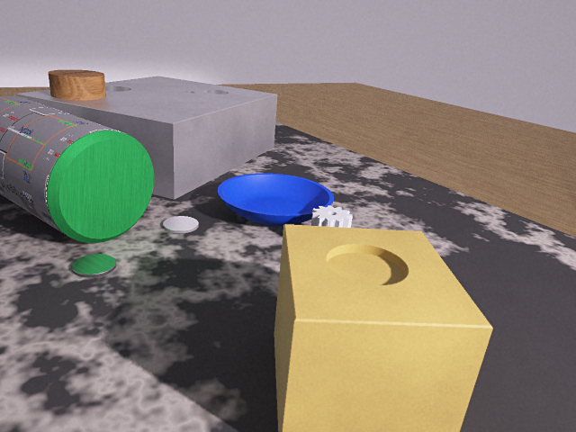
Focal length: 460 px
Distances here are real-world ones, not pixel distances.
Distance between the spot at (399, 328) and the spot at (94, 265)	17.4 cm
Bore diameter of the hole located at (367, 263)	2.9 cm
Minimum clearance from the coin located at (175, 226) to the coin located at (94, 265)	4.5 cm
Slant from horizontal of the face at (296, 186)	48 deg
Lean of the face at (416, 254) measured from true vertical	90 deg
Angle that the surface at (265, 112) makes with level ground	90 deg
